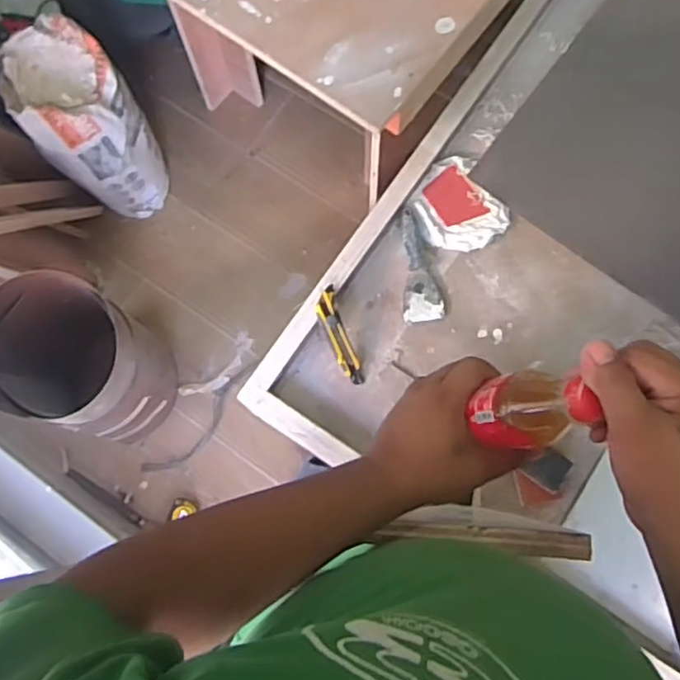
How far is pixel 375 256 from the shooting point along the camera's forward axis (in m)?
1.175

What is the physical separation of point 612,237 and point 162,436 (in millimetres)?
1098

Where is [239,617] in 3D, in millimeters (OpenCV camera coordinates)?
(-66, 182, 432)

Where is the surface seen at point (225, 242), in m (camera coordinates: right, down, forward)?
(-0.275, -0.236, 1.584)

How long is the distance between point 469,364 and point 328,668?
29.2 centimetres

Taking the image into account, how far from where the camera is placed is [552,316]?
1126 millimetres

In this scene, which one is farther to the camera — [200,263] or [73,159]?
[200,263]

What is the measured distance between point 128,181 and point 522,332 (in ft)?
3.019

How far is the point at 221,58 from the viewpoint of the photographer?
1.510 metres

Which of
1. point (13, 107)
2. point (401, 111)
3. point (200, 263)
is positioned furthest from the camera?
point (200, 263)

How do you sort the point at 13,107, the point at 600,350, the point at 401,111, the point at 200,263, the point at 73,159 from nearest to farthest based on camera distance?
the point at 600,350 < the point at 401,111 < the point at 13,107 < the point at 73,159 < the point at 200,263

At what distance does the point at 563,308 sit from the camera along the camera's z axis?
1.127 m

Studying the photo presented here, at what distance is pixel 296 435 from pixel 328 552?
2.003 ft

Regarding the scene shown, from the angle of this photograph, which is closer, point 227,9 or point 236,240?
point 227,9

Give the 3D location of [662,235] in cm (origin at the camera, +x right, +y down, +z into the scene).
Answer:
(69.7, -22.6, 142.1)

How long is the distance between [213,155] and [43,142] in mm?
449

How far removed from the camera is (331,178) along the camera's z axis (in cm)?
161.4

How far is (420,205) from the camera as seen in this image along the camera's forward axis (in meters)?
1.187

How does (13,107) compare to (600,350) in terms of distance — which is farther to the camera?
(13,107)

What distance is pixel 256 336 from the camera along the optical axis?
1.519 m

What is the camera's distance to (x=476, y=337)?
1138 millimetres

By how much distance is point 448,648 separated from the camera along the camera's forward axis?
287 millimetres

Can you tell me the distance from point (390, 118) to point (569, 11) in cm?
51.3
